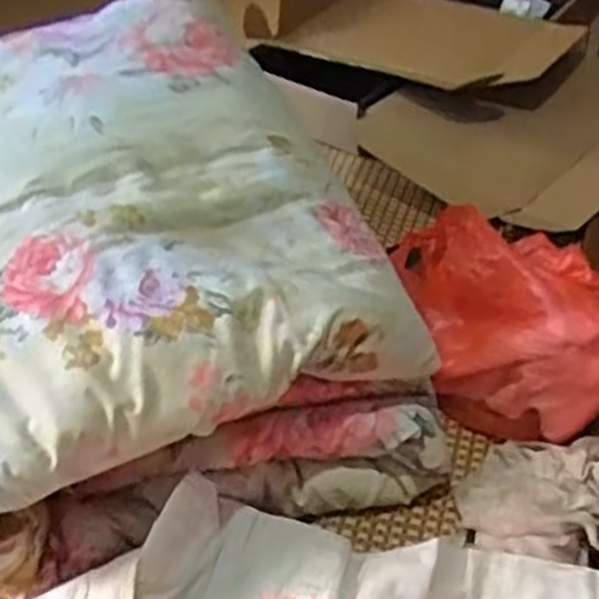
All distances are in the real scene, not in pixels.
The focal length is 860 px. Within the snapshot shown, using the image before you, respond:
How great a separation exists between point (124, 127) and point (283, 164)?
0.484ft

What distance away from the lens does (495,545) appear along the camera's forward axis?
0.71 m

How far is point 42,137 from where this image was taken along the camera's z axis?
0.78 meters

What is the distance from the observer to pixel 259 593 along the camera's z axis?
71.6cm

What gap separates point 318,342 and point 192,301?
4.04 inches

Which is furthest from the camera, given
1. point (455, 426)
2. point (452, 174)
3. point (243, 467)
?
point (452, 174)

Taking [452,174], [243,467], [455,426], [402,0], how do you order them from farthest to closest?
[402,0] → [452,174] → [455,426] → [243,467]

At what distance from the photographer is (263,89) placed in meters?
0.89

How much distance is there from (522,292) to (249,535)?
13.65 inches

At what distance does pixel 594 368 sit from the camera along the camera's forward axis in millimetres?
800

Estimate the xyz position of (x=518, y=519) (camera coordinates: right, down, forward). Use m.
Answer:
(0.180, 0.181, 0.706)

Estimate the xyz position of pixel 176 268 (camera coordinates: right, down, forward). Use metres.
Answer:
(-0.098, -0.024, 0.688)

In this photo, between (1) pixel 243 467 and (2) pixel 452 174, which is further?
(2) pixel 452 174

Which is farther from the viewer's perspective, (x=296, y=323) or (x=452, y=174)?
(x=452, y=174)

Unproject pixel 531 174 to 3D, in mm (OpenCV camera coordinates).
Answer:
(333, -178, 1262)

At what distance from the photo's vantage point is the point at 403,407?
750 mm

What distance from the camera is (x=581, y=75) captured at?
3.868 feet

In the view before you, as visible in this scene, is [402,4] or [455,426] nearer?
[455,426]

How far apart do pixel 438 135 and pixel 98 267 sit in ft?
2.19

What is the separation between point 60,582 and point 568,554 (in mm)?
423

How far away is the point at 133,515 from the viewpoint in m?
0.73

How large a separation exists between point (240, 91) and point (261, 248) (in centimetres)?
18.6

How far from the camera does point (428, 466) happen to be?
754mm
